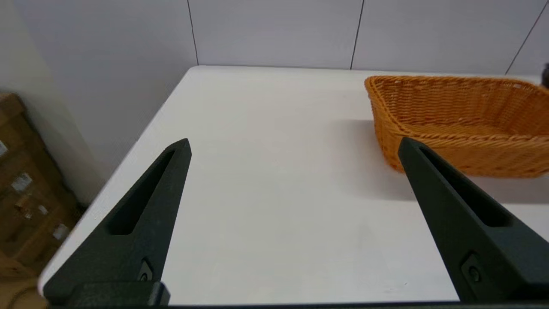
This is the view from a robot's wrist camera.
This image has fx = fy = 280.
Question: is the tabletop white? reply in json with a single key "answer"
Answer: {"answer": "yes"}

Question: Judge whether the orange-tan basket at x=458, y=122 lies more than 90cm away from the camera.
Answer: Nope.

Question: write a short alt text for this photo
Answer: a woven basket sits on a white table between two black gripper fingers.

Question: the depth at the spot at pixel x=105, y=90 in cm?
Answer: 76.8cm, roughly.

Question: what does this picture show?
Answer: a gripper's view of a mostly bare white table with an orange-tan basket on the right, grey panels behind it and some brown boxes off to the left.

